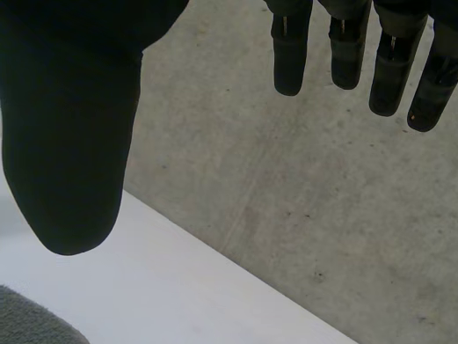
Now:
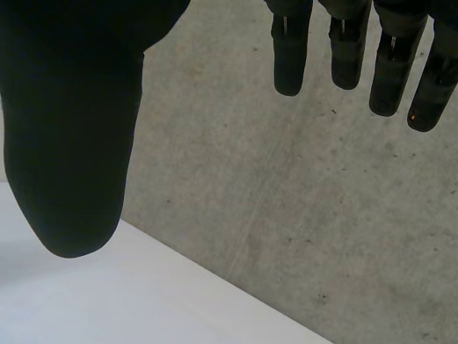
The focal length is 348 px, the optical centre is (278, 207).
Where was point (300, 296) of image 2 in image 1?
[295, 273]
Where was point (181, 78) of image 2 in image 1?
[184, 38]
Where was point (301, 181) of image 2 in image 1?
[304, 153]
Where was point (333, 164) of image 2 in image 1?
[339, 137]
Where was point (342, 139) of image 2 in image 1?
[350, 111]
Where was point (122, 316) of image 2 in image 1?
[108, 279]
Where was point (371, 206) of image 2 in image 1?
[376, 183]
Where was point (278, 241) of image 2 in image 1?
[276, 215]
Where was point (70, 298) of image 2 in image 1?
[53, 257]
